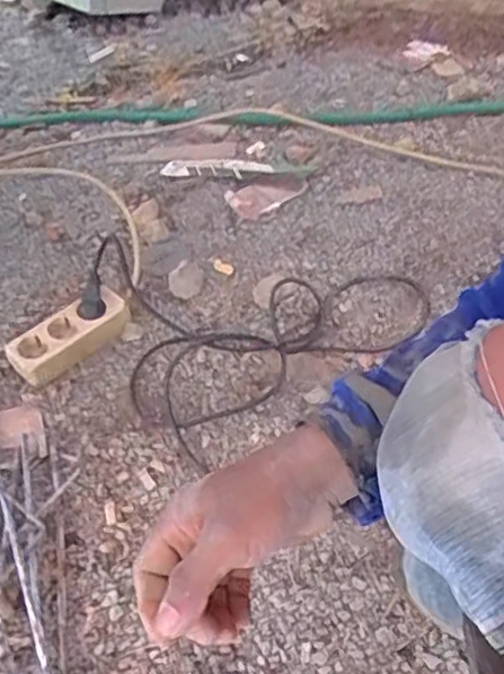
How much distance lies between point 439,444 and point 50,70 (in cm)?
157.1

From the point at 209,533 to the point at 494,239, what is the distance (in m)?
0.78

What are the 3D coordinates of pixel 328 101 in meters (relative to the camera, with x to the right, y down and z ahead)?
(0.147, -0.444, 1.374)

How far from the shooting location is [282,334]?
905 mm

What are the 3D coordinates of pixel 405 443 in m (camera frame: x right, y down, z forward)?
(0.065, 0.045, 0.289)

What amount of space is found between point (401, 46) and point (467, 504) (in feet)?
4.84

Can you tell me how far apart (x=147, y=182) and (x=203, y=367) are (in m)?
0.47

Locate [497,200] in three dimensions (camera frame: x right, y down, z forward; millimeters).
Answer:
(369, -202, 1063)

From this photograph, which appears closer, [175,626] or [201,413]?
[175,626]

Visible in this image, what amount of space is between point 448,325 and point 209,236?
2.325 ft

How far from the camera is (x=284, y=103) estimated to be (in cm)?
136.3

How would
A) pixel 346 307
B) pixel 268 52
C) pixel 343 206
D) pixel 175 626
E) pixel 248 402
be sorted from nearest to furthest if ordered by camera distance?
1. pixel 175 626
2. pixel 248 402
3. pixel 346 307
4. pixel 343 206
5. pixel 268 52

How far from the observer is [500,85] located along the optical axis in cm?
136.1

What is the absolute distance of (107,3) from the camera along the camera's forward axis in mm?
1756

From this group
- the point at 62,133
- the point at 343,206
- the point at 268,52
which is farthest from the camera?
the point at 268,52

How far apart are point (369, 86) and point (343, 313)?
0.66m

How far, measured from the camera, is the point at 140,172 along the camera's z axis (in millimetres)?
1223

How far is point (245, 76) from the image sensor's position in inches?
58.72

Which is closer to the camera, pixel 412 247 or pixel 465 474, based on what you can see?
pixel 465 474

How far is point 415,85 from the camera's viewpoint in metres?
1.40

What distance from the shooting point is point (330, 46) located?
5.230 feet

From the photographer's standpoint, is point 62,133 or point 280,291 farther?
point 62,133

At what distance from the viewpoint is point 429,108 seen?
1.31 m
